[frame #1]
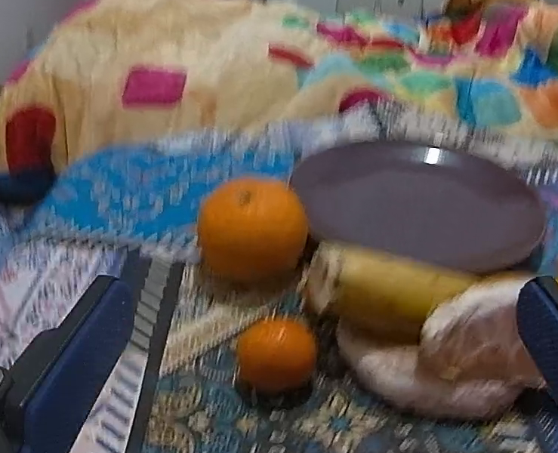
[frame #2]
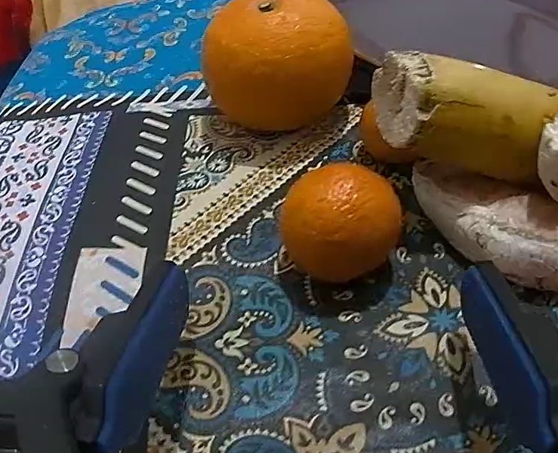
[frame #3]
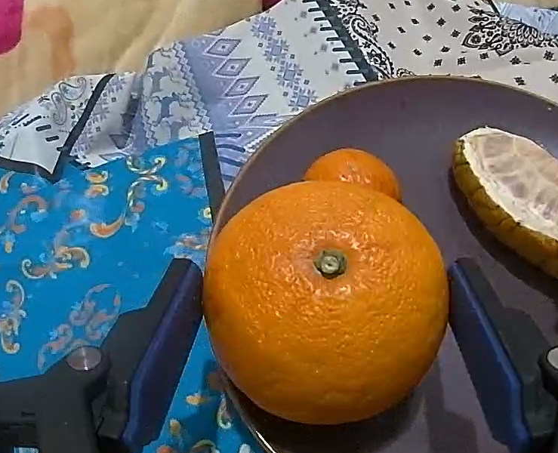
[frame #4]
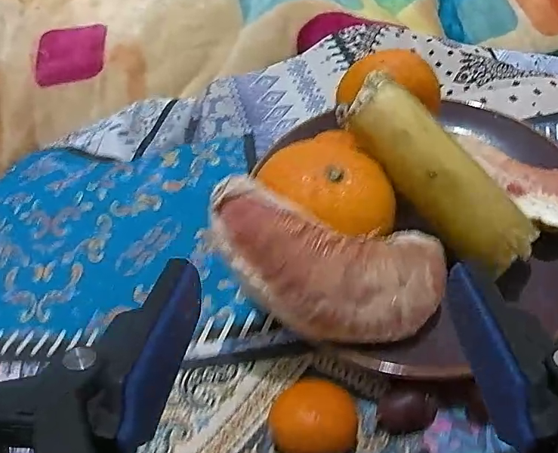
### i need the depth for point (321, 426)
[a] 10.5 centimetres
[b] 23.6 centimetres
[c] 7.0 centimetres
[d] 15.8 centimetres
[d]

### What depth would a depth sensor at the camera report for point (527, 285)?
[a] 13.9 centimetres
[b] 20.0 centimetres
[b]

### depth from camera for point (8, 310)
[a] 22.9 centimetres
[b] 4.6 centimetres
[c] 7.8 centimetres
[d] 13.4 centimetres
[a]

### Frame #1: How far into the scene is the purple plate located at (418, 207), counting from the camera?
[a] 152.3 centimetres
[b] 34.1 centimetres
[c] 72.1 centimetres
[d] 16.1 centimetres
[b]

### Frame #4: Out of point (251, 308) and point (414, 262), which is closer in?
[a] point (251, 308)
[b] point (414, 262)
[b]

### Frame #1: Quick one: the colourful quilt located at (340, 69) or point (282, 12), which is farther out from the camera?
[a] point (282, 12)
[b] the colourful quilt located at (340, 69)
[a]

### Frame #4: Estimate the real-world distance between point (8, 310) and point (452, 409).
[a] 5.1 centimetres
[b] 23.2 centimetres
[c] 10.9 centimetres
[b]

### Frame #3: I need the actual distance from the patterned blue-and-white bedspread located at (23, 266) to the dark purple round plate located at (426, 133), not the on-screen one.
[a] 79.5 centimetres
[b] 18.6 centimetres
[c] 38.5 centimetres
[b]

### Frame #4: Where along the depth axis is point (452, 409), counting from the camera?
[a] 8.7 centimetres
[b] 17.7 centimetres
[b]

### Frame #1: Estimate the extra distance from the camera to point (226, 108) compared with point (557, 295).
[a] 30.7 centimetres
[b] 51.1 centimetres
[b]

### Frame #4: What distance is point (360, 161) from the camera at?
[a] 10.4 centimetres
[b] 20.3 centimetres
[b]

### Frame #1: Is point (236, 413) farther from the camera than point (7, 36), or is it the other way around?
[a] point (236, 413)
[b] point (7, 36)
[b]

